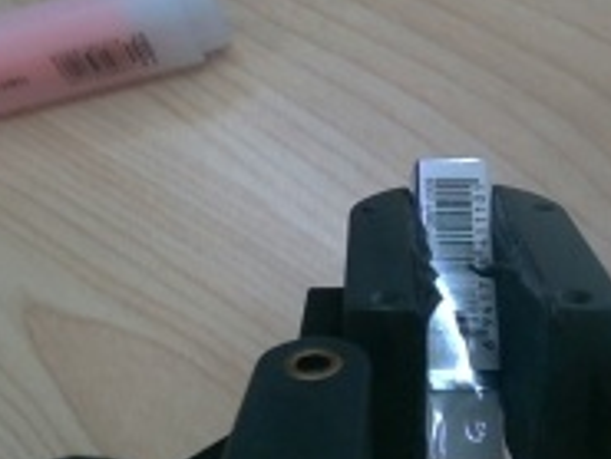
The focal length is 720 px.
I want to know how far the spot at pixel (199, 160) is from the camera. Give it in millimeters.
173
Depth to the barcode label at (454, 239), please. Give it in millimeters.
94
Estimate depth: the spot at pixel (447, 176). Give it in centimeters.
9.8
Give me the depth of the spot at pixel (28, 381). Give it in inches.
6.0
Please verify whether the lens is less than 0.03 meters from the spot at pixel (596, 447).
No
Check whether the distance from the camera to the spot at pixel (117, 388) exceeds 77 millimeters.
Yes
